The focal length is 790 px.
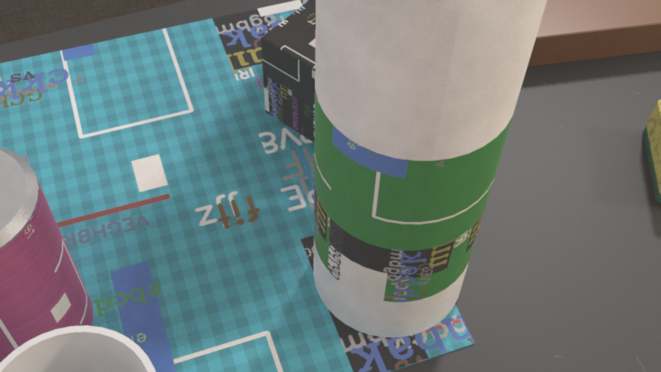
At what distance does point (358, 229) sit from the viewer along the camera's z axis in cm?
36.8

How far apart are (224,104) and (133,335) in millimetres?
180

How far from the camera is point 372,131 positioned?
1.024ft

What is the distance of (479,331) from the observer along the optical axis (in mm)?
445

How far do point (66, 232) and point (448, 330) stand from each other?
23.5 cm

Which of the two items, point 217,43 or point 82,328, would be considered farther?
point 217,43

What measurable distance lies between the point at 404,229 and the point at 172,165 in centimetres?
20.9

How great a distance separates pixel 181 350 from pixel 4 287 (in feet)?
0.37

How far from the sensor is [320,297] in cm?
45.5

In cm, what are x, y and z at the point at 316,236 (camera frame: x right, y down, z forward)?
(-0.7, 2.7, 41.7)

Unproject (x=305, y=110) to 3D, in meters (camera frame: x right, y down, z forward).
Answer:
(-0.016, -0.049, 0.507)

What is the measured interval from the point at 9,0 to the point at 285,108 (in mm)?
575

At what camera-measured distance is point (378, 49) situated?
27.8 centimetres

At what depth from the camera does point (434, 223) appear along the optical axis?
35.5 centimetres

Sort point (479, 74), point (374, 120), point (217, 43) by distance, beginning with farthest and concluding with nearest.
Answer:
point (217, 43)
point (374, 120)
point (479, 74)

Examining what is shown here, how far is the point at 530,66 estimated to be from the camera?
1.888 feet

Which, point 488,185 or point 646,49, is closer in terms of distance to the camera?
point 488,185

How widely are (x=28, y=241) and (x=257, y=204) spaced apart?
0.17 meters

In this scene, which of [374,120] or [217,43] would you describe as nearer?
[374,120]

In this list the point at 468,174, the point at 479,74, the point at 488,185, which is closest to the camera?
the point at 479,74

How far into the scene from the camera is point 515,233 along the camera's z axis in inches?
19.16

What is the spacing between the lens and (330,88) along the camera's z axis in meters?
0.32

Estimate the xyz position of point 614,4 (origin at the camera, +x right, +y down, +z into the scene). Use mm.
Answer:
(208, -132, 577)
